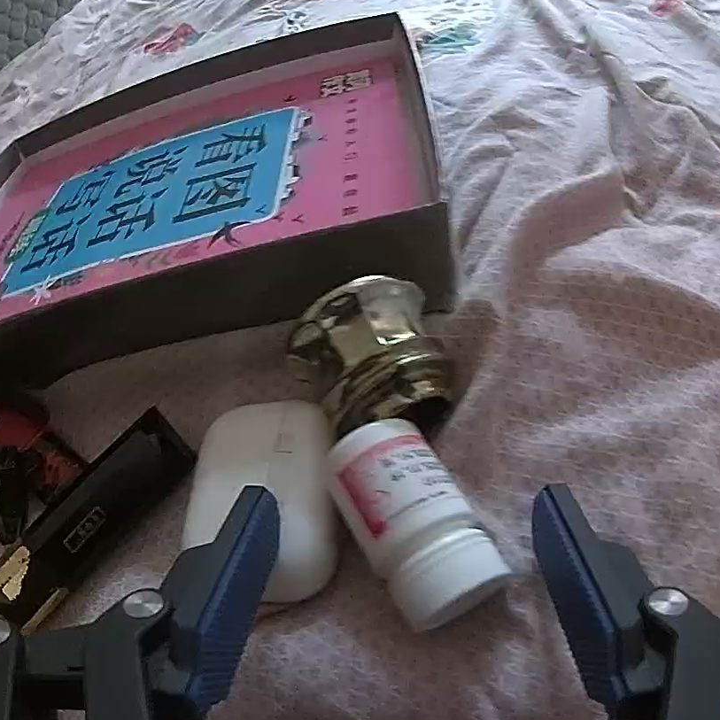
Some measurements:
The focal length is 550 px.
Do you know how wide the white pill bottle is? Give it in cm. Format: JSON
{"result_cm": 2.5}
